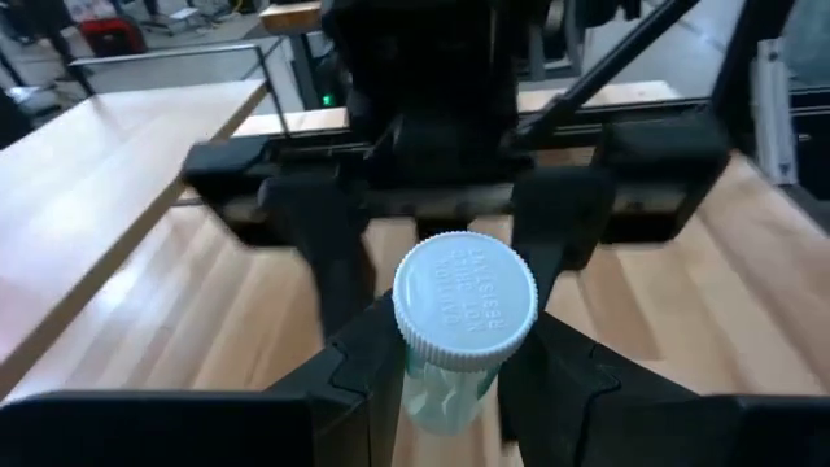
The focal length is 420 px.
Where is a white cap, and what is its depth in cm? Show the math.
Pixel: (464, 297)
Edges: (394, 310), (536, 292)
Span in pixels = sqrt((536 - 394)^2 + (310 - 292)^2) = 143 px
Real span ≈ 2.7 cm
Depth = focal length * real span / span in pixels = 420 * 2.7 / 143 = 7.9 cm
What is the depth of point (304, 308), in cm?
37.4
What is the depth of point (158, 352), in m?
0.354
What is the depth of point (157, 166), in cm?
29.4
